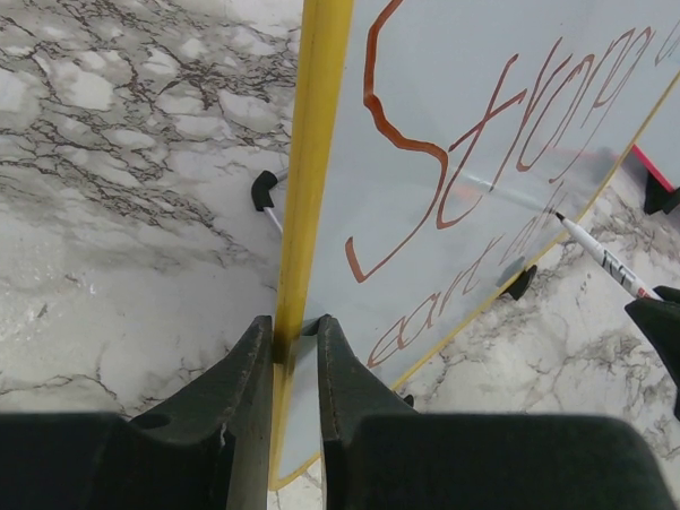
If I'm looking through this camera, how far away is the spot at pixel (x=27, y=381)? In meters, please. Number only. 0.212
Say the depth of the spot at pixel (x=149, y=156). In meters, please. Number only. 0.263
Find the depth of the spot at pixel (x=41, y=52). In meters, please. Number only. 0.242
Could you figure out which of the spot at pixel (x=39, y=253) and the spot at pixel (x=241, y=53) is farther away? spot at pixel (x=241, y=53)
What's the depth to the spot at pixel (x=466, y=274)? In meters, please. Number only. 0.243
distance from camera to the spot at pixel (x=44, y=110)? In meters, please. Number only. 0.238
